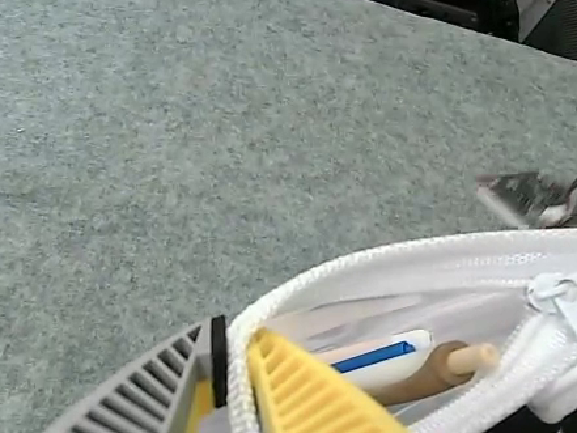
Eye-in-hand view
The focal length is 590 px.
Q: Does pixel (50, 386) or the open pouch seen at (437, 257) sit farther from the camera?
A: pixel (50, 386)
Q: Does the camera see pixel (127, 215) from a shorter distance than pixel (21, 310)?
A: nope
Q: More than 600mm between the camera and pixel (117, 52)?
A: nope
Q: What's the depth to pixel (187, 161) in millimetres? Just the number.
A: 391
